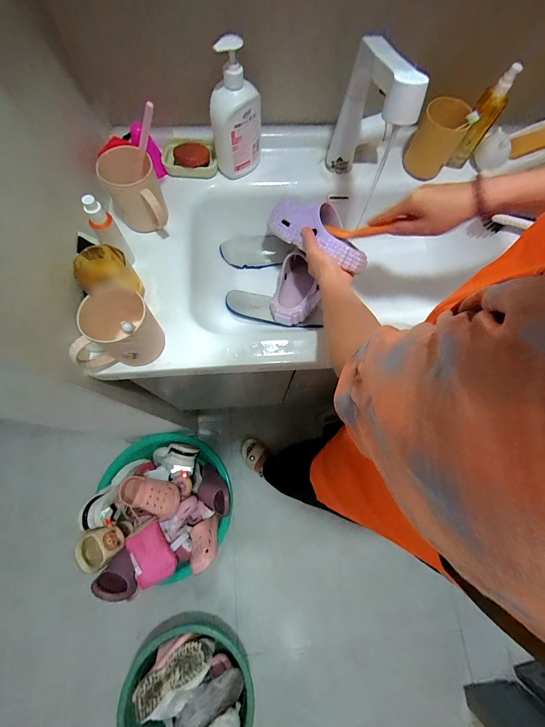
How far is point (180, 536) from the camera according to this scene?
3.224 ft

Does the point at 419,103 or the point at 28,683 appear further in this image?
the point at 28,683

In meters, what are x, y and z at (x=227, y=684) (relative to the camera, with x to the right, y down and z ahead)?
(-0.140, 0.986, 0.905)

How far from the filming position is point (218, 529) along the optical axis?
0.997 m

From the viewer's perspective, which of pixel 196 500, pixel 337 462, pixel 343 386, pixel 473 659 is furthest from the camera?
pixel 473 659

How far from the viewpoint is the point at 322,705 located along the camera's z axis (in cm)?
109.7

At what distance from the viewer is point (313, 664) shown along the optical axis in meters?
1.144

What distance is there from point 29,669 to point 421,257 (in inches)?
81.57

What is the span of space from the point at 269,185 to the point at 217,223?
0.412ft

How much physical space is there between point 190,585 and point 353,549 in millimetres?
700

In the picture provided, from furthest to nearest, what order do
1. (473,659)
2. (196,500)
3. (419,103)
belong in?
(473,659)
(196,500)
(419,103)

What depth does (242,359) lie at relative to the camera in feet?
1.545

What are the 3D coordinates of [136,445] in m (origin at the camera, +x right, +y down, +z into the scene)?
(-0.481, 0.286, 1.037)

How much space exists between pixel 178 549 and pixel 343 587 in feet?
2.491

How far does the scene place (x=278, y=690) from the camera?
3.574 feet

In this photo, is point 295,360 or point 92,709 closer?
point 295,360

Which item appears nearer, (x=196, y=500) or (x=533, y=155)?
(x=533, y=155)

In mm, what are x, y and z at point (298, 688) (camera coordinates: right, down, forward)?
(96, 1216, 1103)

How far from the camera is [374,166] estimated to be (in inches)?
22.81

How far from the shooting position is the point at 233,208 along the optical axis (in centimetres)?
58.9

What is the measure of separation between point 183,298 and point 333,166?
38.5cm

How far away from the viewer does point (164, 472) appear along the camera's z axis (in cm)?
104.6

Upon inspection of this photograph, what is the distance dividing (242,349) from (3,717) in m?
1.807
